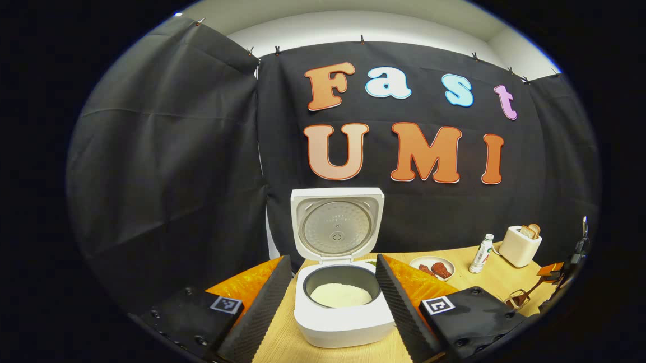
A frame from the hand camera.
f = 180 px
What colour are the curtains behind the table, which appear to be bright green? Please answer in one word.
Black
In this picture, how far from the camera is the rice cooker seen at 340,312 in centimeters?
27.3 centimetres
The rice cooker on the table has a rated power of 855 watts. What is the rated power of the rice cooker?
855 watts
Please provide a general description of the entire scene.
A white rice cooker stands open on a light wooden table, between the two jaws of a gripper. To its right are a plate of dark reddish-brown food, a white bottle and a toaster. Black curtains hang behind the table, with large colourful letters displayed on them.
